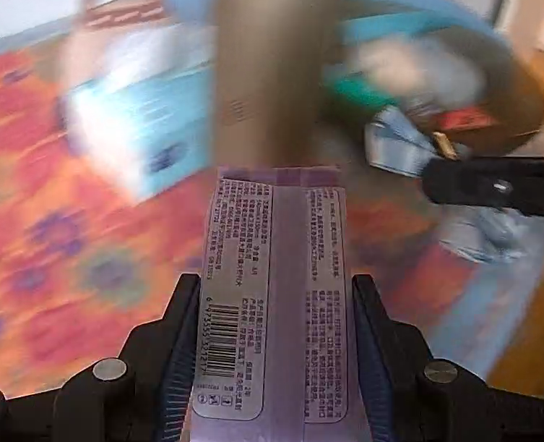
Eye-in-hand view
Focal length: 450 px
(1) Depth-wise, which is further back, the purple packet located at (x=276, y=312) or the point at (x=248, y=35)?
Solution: The point at (x=248, y=35).
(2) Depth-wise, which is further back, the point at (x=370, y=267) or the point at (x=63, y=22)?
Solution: The point at (x=63, y=22).
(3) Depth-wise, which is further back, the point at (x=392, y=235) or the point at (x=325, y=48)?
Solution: The point at (x=392, y=235).
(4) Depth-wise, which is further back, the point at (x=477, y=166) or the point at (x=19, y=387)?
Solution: The point at (x=19, y=387).
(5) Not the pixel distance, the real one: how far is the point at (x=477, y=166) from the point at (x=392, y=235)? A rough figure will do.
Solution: 151 mm.
